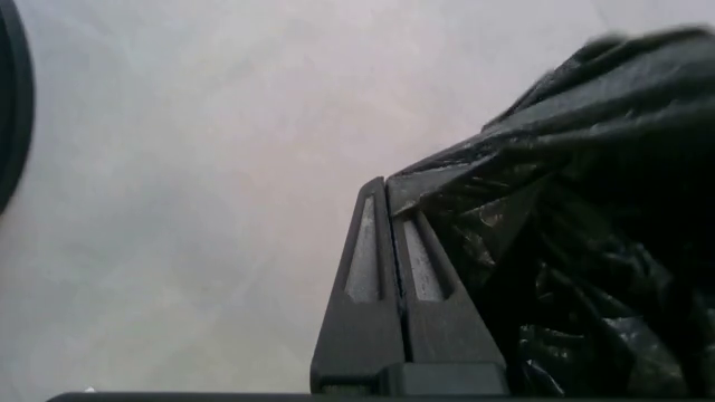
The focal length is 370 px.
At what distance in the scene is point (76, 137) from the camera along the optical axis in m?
0.464

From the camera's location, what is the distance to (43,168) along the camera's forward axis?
0.470m

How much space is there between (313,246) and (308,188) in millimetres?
72

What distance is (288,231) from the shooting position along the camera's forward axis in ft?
1.489

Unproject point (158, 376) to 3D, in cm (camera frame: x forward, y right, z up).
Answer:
(47.2, -25.7, -23.0)

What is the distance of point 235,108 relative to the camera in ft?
1.472

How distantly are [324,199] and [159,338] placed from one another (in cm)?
28.5

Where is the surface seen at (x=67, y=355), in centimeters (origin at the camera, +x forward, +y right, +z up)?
(47.9, -38.2, -20.6)

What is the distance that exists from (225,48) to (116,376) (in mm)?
451

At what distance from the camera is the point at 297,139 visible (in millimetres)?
447

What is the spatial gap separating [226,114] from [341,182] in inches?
6.54

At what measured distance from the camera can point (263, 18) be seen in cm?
43.9

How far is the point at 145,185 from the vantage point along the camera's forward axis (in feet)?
1.514

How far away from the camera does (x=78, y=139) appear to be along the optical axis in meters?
0.464

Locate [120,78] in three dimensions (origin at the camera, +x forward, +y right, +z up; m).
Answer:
(0.456, -0.296, 0.156)

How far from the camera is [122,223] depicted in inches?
18.37

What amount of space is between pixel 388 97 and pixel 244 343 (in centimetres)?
35.7

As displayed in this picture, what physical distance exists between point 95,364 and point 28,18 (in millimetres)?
455
